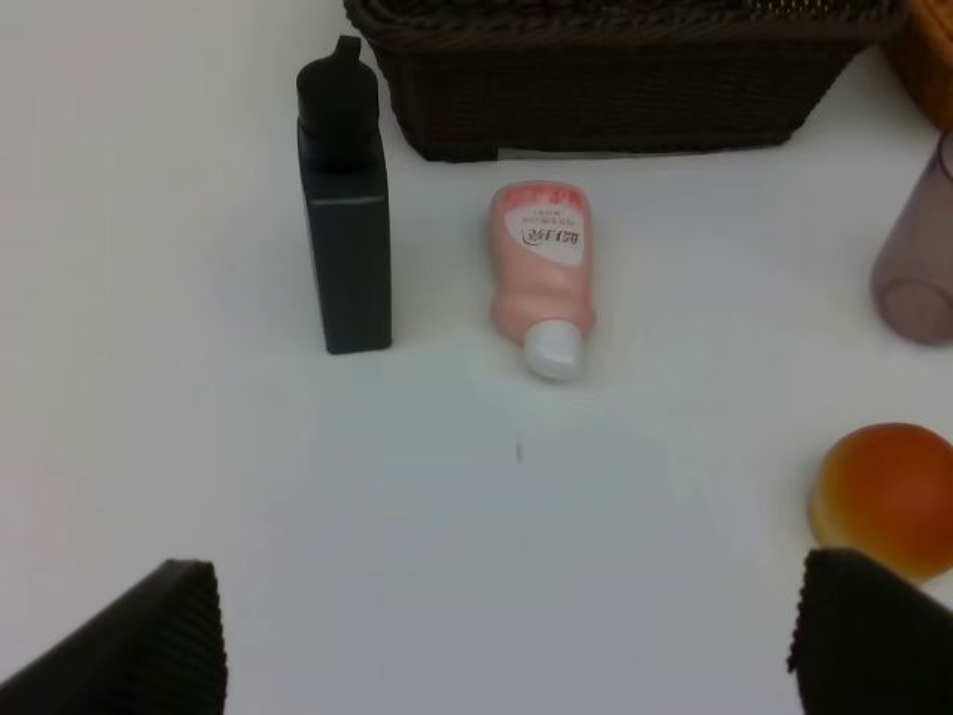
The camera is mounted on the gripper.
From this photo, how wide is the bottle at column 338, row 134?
~3.3 centimetres
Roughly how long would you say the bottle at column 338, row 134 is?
~14.0 centimetres
